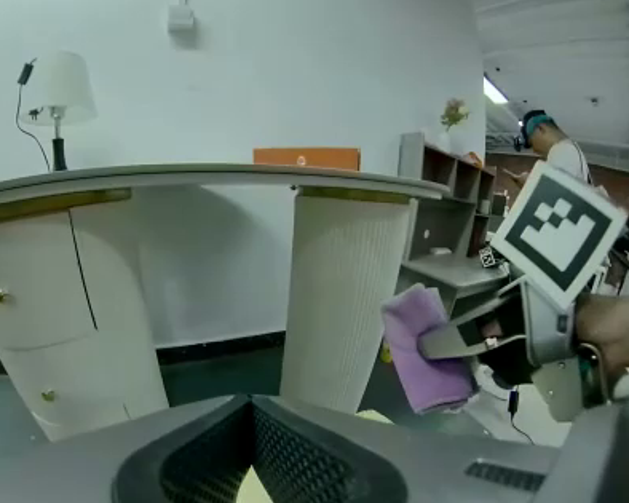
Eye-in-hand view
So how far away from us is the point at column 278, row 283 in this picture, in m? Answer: 1.006 m
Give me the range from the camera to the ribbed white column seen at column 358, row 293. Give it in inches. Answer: 21.6 in
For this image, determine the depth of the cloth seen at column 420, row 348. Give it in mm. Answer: 221 mm
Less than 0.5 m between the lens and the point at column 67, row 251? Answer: yes
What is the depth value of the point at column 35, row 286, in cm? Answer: 21.0 cm
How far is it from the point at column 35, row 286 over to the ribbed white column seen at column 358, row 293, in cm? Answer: 62.0 cm
